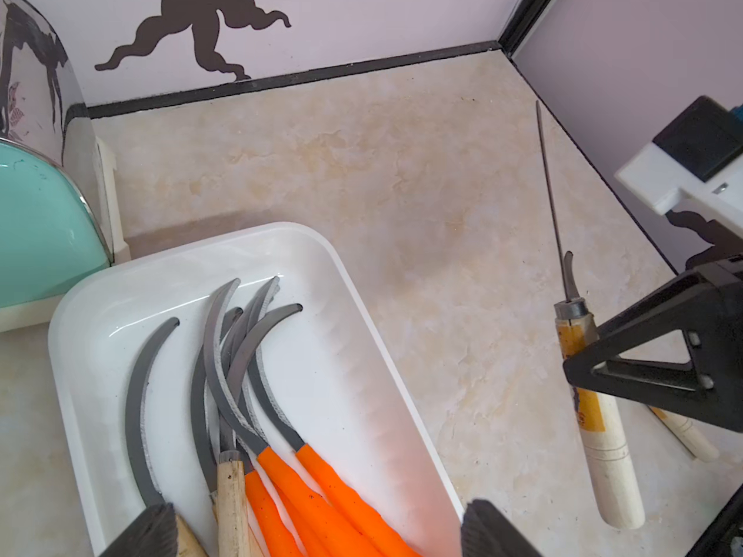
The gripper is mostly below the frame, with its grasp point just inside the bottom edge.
- L/R of the white tray located at <343, 399> w.r.t. gripper: Right
- the white tray located at <343, 399> ahead of fingertips along the gripper's axis: 251 mm
